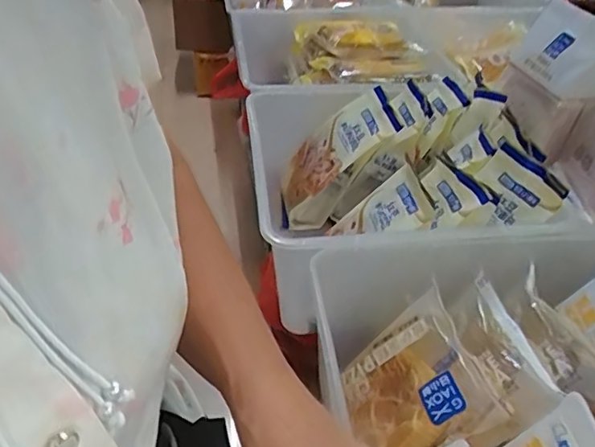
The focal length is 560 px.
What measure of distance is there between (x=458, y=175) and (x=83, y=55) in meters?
0.377

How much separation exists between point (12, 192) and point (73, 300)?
1.85 inches

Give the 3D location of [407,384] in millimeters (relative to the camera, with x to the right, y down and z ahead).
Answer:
(91, 133, 463)

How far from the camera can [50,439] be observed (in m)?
0.205

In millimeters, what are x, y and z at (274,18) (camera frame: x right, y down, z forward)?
(-42, -372, 1017)

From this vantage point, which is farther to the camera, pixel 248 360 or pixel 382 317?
pixel 382 317

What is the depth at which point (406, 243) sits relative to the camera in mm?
525

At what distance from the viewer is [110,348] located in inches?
9.15

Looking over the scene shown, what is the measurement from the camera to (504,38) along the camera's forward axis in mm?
868

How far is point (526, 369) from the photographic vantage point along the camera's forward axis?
43.5 centimetres

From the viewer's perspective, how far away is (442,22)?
1060 mm

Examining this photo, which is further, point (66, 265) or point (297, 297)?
point (297, 297)

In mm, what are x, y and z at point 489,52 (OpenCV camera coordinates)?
(304, -271, 887)

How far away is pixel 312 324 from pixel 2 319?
0.402 m

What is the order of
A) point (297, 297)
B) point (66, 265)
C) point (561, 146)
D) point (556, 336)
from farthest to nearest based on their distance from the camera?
point (561, 146)
point (297, 297)
point (556, 336)
point (66, 265)

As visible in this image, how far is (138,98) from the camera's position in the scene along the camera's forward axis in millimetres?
269

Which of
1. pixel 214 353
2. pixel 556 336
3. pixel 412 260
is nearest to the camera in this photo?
pixel 214 353

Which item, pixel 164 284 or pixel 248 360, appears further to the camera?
pixel 248 360

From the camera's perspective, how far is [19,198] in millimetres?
208

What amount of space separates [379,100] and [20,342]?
53.9 centimetres

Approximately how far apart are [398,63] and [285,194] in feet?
0.821

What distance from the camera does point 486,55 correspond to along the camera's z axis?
0.886m

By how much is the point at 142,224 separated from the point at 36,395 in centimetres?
8.8
